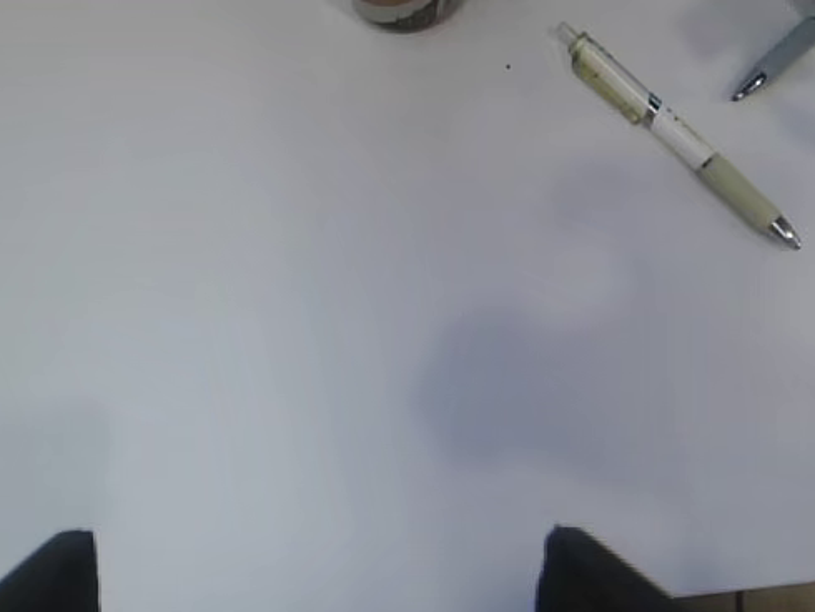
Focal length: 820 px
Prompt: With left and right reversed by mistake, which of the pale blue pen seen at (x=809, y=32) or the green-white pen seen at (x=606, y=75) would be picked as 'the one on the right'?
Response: the green-white pen

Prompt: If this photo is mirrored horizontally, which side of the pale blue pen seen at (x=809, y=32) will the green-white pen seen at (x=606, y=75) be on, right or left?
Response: right

